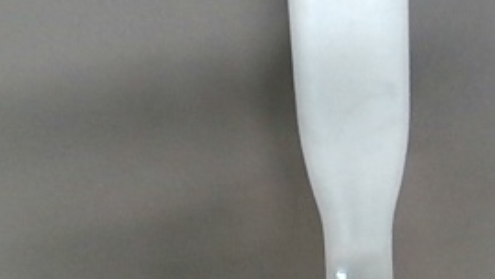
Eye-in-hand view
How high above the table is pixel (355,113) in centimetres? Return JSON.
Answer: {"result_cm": 5.1}
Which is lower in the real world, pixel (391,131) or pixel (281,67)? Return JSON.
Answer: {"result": "pixel (281,67)"}
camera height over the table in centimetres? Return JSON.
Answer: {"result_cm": 27.7}
